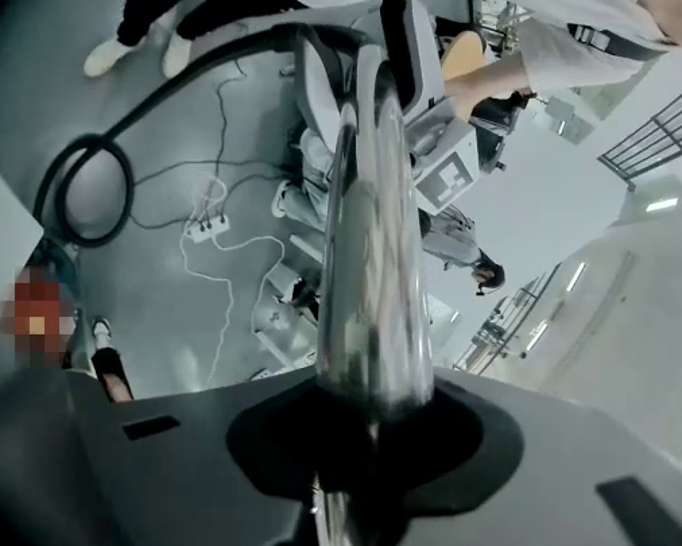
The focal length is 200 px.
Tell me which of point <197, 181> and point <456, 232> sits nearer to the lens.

point <197, 181>

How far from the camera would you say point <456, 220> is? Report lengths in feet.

4.2 ft

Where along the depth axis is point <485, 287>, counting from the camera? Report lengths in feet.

4.1 ft

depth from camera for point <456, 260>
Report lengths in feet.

4.1 ft

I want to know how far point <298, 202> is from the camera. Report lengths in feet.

4.4 ft

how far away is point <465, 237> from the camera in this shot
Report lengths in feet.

4.0 ft

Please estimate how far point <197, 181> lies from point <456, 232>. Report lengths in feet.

5.2 ft

